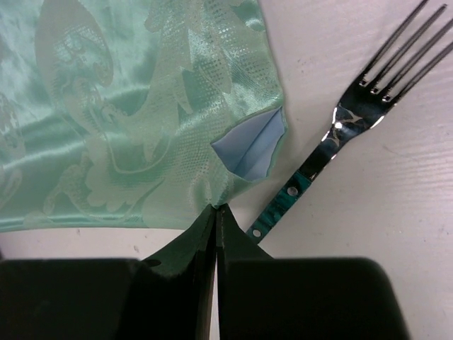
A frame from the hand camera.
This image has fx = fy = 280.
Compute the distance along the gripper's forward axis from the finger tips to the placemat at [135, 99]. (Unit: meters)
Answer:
Approximately 0.09 meters.
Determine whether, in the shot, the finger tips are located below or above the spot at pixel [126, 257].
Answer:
The finger tips appear above the spot at pixel [126, 257] in the shot.
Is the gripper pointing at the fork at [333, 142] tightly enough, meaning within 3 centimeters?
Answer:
no
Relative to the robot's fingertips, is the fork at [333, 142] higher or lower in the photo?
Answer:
In the photo, the fork at [333, 142] appears higher than the robot's fingertips.
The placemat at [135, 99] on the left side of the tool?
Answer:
yes
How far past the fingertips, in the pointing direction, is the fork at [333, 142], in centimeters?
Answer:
About 3 centimeters, forward only.
